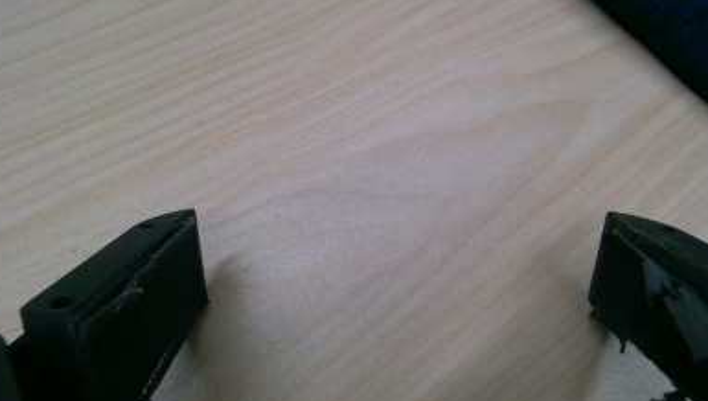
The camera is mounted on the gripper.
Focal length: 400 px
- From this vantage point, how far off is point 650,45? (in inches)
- I'd estimate 5.2 inches.
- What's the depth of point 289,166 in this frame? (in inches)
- 4.5 inches from the camera.
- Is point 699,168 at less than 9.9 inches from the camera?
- yep
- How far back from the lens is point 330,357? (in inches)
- 3.6 inches or so.
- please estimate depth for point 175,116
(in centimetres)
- I'd estimate 12.5 centimetres.
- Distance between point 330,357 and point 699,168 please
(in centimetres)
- roughly 11.6 centimetres
